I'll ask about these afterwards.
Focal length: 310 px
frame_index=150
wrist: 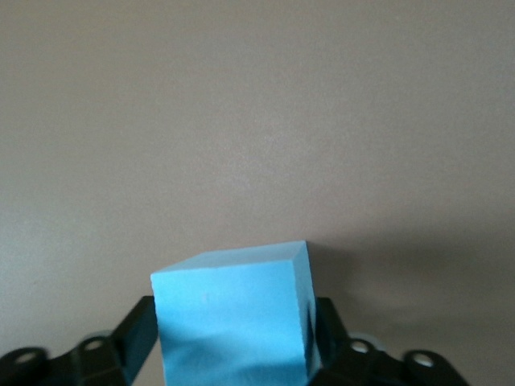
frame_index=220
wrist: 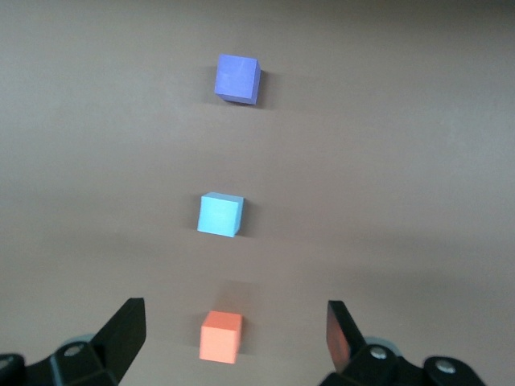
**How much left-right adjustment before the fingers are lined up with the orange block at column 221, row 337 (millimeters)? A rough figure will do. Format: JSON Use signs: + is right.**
{"right_mm": -52}

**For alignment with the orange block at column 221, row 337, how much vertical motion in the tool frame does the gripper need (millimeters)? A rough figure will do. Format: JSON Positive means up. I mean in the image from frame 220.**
{"up_mm": -233}

